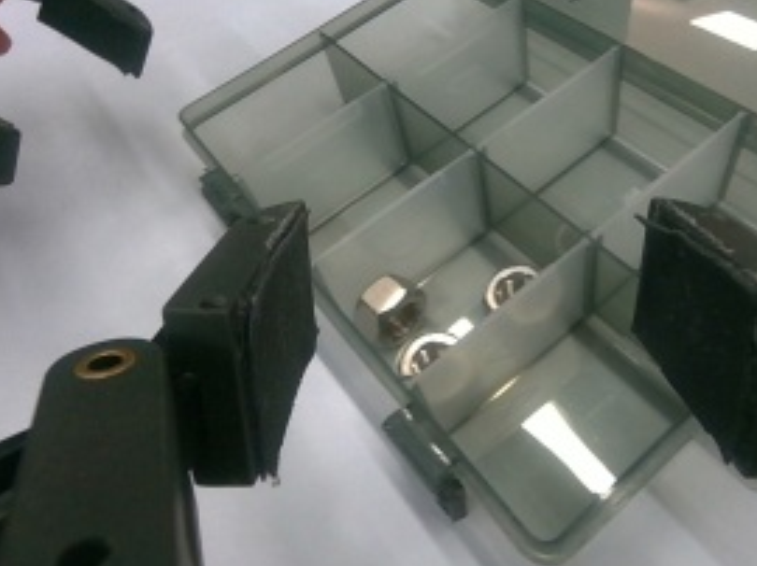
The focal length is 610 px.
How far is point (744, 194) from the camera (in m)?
0.210
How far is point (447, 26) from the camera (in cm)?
27.1
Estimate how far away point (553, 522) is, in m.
0.163
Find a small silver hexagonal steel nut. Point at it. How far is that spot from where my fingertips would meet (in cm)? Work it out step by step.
Where the fingertips would meet: pixel (481, 298), depth: about 11.2 cm
Small silver hexagonal steel nut: pixel (391, 306), depth: about 18.9 cm
Forward = object depth - fingertip depth = 18.9 - 11.2 = 7.7 cm
Right of the fingertips: about -2.2 cm
Down from the fingertips: about 0.7 cm
Distance = sqrt(forward^2 + right^2 + down^2) = sqrt(7.7^2 + (-2.2)^2 + 0.7^2) = 8.0 cm
